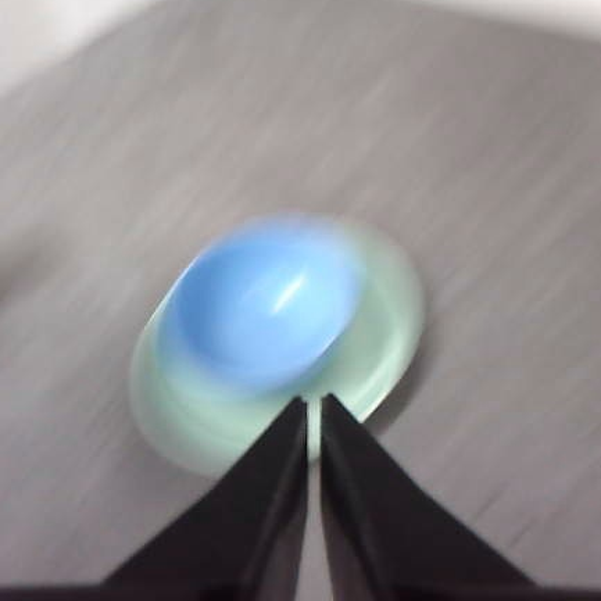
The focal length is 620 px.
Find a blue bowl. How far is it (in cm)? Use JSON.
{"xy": [261, 306], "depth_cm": 49.0}
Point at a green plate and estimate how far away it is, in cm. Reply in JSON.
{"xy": [199, 426], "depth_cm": 43.8}
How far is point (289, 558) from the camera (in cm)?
9.6
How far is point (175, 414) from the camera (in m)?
0.448
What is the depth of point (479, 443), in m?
0.403
